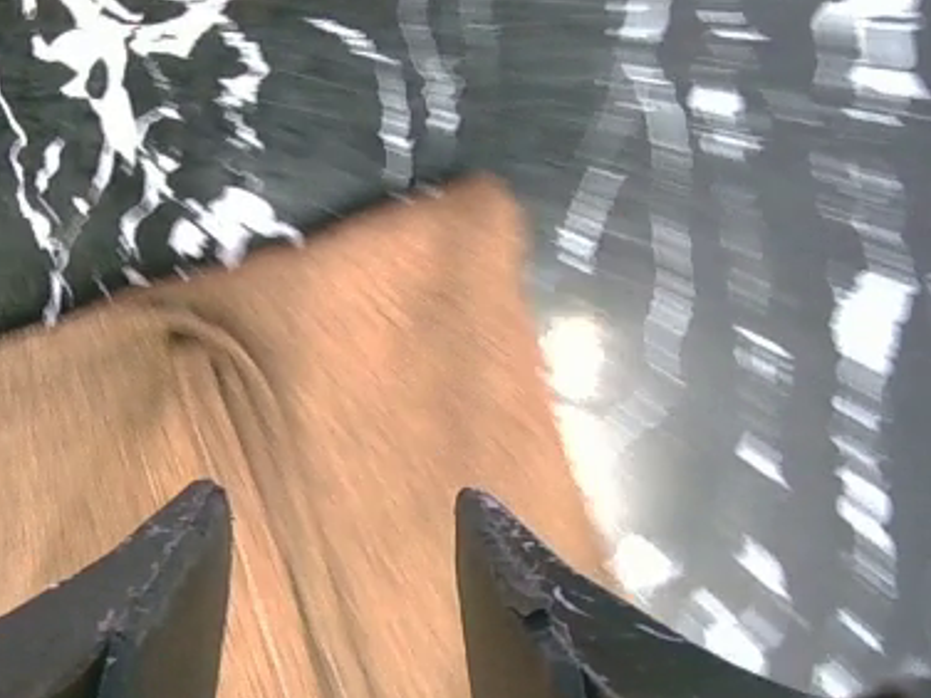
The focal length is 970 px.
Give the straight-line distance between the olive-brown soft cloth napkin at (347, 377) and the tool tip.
0.101 meters
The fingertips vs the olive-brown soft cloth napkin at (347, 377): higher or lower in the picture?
lower
